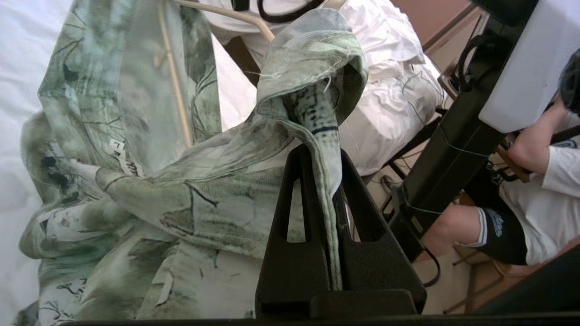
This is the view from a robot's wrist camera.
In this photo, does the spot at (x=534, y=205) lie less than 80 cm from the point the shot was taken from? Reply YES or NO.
NO.
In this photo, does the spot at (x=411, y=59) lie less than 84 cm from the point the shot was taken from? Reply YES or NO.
NO.
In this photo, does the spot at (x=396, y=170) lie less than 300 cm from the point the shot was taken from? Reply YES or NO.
YES.
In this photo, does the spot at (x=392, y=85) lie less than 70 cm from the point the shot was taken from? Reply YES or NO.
NO.
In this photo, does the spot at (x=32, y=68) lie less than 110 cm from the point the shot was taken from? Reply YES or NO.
YES.
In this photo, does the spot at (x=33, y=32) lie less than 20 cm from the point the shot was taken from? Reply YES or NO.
NO.
